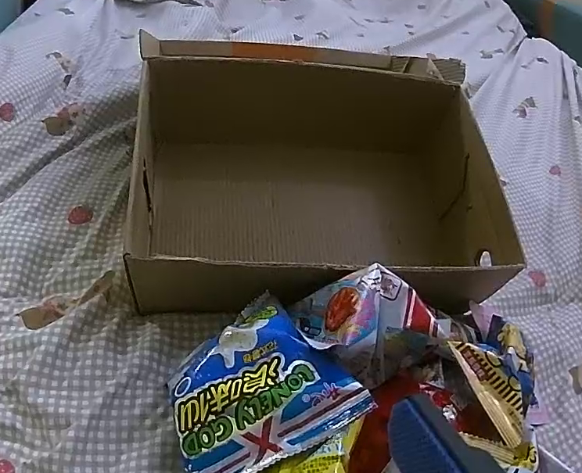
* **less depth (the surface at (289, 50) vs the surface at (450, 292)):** surface at (450, 292)
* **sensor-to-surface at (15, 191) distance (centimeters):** 41
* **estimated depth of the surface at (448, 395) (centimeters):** 27
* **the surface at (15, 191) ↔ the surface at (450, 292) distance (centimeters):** 40
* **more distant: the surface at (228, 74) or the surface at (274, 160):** surface at (274, 160)
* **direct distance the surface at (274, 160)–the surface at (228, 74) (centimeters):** 10
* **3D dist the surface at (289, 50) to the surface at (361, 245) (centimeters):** 27
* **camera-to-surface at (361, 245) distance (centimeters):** 42
